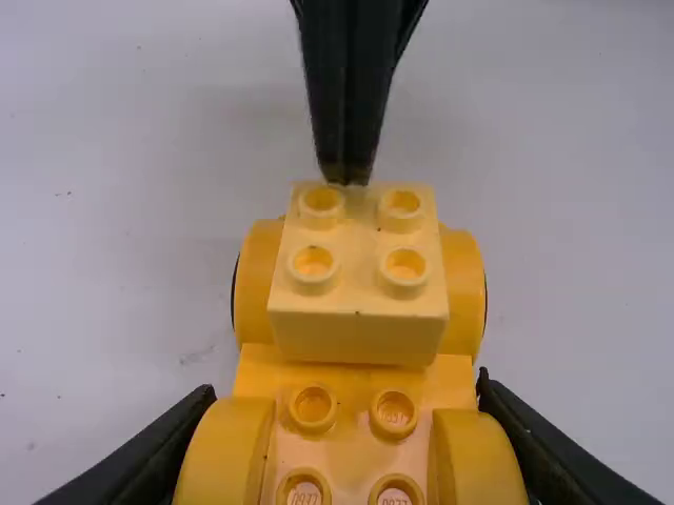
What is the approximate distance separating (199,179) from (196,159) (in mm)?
12

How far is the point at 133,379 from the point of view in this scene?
0.106 metres

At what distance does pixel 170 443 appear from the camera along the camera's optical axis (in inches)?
2.73

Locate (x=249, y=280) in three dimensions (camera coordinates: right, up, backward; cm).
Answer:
(-2.1, -0.5, -8.9)

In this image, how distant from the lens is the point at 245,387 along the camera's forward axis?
0.085 m

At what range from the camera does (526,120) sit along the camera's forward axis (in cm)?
18.3

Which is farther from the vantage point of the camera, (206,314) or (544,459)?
(206,314)

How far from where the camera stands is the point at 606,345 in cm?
11.5

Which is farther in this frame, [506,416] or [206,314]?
[206,314]

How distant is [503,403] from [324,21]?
0.076 metres

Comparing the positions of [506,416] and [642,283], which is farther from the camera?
[642,283]

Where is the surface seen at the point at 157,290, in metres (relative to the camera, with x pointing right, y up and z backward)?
(-0.057, -0.010, -0.123)

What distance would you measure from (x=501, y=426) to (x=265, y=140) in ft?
0.449

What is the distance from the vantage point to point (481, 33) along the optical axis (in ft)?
0.777

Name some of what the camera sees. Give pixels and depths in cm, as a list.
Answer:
- yellow block assembly (357,340): 7.7 cm

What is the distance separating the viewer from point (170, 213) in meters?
0.143

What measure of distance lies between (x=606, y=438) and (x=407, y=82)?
0.550 feet

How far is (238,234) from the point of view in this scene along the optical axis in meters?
0.138
